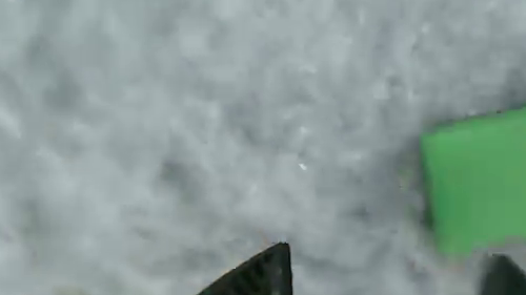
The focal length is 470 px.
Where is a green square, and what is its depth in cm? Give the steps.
Position in the image: (496, 168)
Edges: (489, 116), (514, 238)
Span in pixels = √((514 − 489)² + (238 − 116)²) = 125 px
Physical span ≈ 3.6 cm
Depth = focal length × physical span ÷ span in pixels = 470 × 3.6 ÷ 125 = 13.5 cm
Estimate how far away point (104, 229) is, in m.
0.145
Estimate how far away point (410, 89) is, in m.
0.131
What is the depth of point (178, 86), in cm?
12.9
